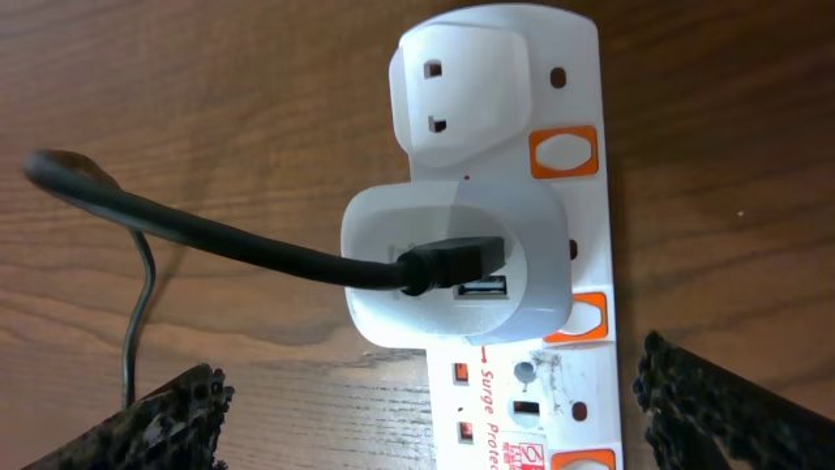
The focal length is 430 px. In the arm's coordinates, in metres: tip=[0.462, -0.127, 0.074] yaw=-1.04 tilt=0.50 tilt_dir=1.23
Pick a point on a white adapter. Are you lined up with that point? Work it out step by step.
White adapter: pixel (512, 307)
Going straight down, the gripper lands at: (443, 353)
Error right in the image ≈ 0.019 m
Error up in the image ≈ 0.015 m
Image right, in the arm's axes = (cos(yaw), sin(yaw)) = (cos(-1.04), sin(-1.04)) = (0.506, -0.862)
Image up, in the arm's axes = (-sin(yaw), cos(yaw)) = (0.862, 0.506)
Move = error right * image right + error up * image up = 0.019 * (0.506, -0.862) + 0.015 * (0.862, 0.506) = (0.023, -0.009) m
New position = tip + move = (0.462, -0.127) + (0.023, -0.009) = (0.485, -0.136) m
Length of the move = sqrt(0.023^2 + (-0.009)^2) = 0.025 m
Lined up (within 0.02 m)? 0.025 >= 0.02, so no
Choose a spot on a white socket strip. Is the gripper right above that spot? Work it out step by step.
White socket strip: pixel (497, 102)
Going straight down, the gripper lands at: (443, 353)
Error right in the image ≈ 0.011 m
Error up in the image ≈ 0.075 m
Image right, in the arm's axes = (cos(yaw), sin(yaw)) = (cos(-1.04), sin(-1.04)) = (0.506, -0.862)
Image up, in the arm's axes = (-sin(yaw), cos(yaw)) = (0.862, 0.506)
Move = error right * image right + error up * image up = 0.011 * (0.506, -0.862) + 0.075 * (0.862, 0.506) = (0.070, 0.028) m
New position = tip + move = (0.462, -0.127) + (0.070, 0.028) = (0.532, -0.099) m
Length of the move = sqrt(0.070^2 + 0.028^2) = 0.075 m
Lined up (within 0.02 m)? 0.075 >= 0.02, so no
